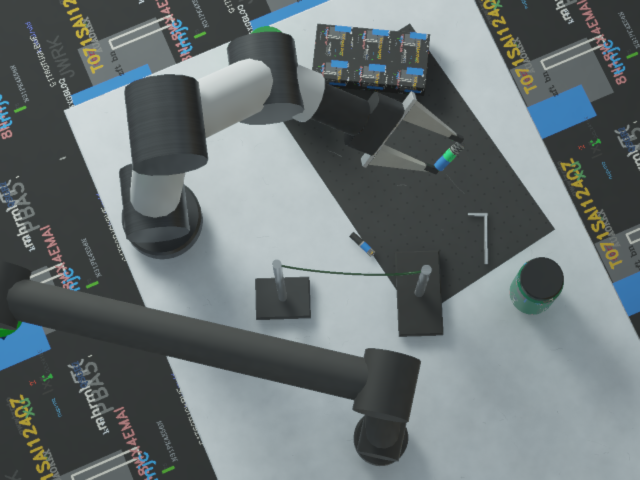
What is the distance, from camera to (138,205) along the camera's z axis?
2.035 metres

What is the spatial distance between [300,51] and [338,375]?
34.00 inches

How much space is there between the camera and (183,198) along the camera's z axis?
6.884 ft

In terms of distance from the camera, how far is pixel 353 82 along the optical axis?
2.238 m

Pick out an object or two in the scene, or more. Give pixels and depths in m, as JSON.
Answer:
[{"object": "hex key", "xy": [485, 233], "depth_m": 2.217}, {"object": "battery", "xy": [449, 155], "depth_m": 2.078}]

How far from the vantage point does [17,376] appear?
113.47 inches

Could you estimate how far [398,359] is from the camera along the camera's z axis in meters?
1.525

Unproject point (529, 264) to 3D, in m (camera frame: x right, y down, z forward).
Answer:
(0.291, 0.034, 2.091)

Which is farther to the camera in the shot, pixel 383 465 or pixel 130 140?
pixel 383 465

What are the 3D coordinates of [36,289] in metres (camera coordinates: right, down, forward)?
(-0.300, 0.052, 1.591)

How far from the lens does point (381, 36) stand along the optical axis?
88.50 inches

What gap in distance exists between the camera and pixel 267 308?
2.185 meters

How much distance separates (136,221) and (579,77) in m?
1.247

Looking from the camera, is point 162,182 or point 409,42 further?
point 409,42

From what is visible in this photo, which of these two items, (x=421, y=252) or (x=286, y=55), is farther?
(x=421, y=252)

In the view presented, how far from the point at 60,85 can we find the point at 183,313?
0.961 meters

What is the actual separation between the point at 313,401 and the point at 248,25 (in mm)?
1093

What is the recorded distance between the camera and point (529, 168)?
88.30 inches
